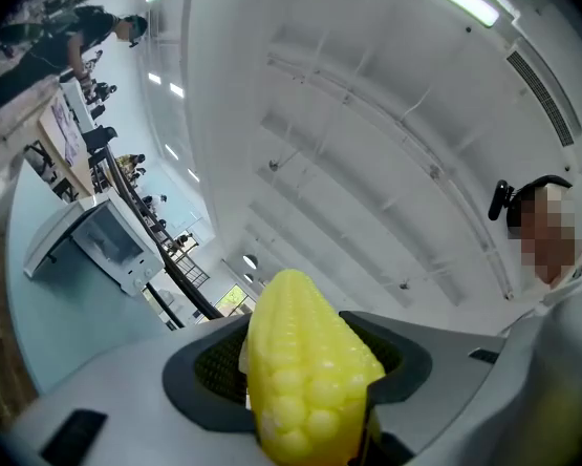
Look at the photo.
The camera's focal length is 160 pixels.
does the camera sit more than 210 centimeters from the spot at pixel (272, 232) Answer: yes
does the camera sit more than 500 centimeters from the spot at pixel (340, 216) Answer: no
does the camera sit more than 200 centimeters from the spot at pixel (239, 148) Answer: yes
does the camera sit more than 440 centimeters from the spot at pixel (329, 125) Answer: no
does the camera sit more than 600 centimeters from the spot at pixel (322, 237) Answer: no
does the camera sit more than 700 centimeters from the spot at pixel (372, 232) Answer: no
